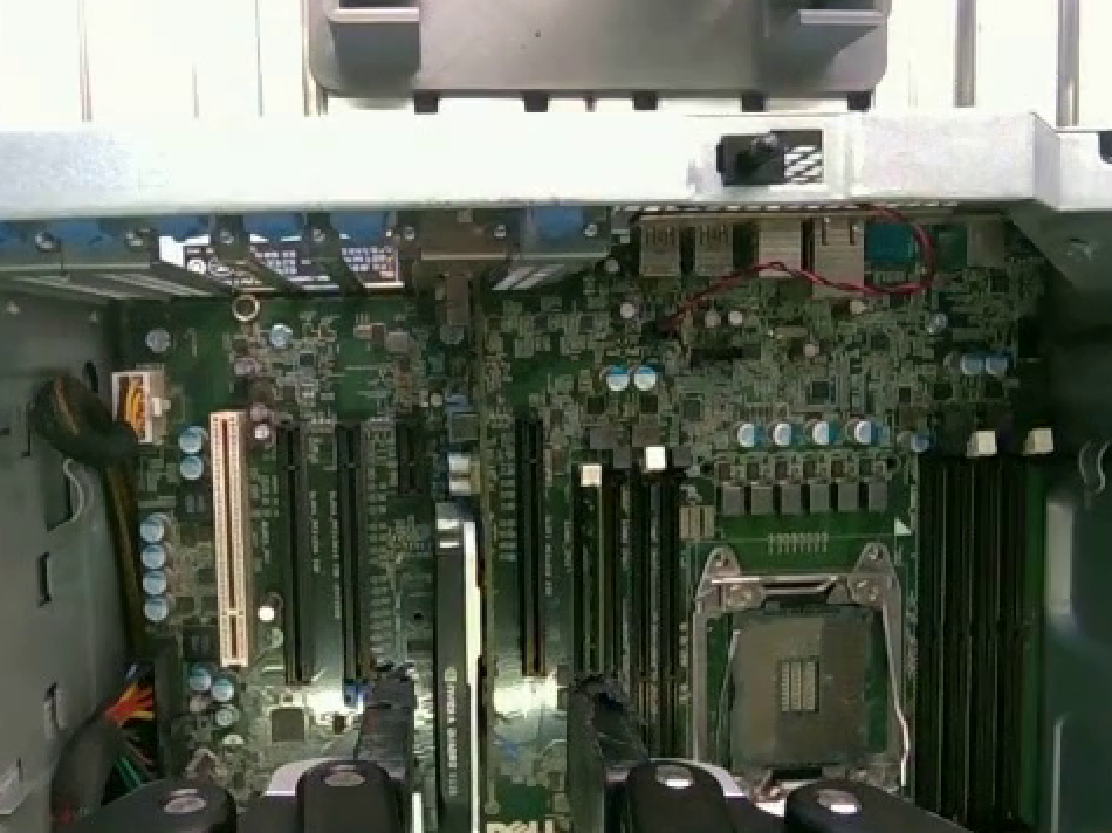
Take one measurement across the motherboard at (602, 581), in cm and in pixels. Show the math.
Real size ≈ 30.9 cm
Edge pixels: (151, 638), (1022, 529)
Size in pixels = sqrt((1022 - 151)^2 + (638 - 529)^2) = 878 px
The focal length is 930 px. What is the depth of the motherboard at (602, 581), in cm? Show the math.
Distance from the camera = focal length * real size / size in pixels = 930 * 30.9 / 878 = 32.7 cm
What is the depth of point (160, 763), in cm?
29.7
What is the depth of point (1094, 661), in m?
0.309
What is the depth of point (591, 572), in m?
0.321
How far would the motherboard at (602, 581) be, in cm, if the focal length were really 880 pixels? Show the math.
Distance from the camera = focal length * real size / size in pixels = 880 * 30.9 / 878 = 31.0 cm
